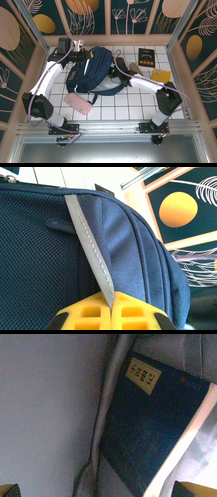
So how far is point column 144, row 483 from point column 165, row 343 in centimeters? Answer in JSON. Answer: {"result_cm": 16.9}
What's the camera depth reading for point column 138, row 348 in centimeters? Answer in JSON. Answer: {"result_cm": 29.1}
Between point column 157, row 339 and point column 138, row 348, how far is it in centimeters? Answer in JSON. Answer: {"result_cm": 3.8}
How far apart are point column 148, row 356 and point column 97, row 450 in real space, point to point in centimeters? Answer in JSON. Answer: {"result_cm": 16.1}
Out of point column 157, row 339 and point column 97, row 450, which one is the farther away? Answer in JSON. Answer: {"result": "point column 97, row 450"}
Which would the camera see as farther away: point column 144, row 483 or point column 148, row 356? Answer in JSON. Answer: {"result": "point column 148, row 356"}
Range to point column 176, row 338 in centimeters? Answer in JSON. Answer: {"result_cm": 23.2}
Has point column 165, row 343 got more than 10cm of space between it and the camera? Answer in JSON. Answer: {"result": true}
